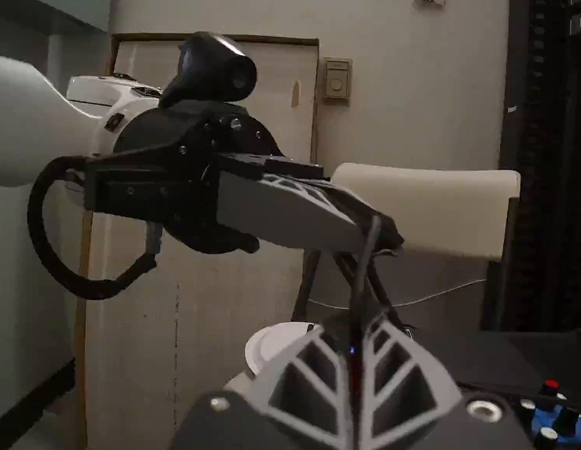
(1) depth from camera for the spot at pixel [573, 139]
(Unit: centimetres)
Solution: 92.7 centimeters
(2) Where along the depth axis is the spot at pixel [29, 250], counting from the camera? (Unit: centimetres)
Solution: 117.5 centimeters
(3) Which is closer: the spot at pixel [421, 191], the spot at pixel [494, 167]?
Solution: The spot at pixel [421, 191]
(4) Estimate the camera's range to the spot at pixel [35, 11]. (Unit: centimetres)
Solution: 91.0 centimeters
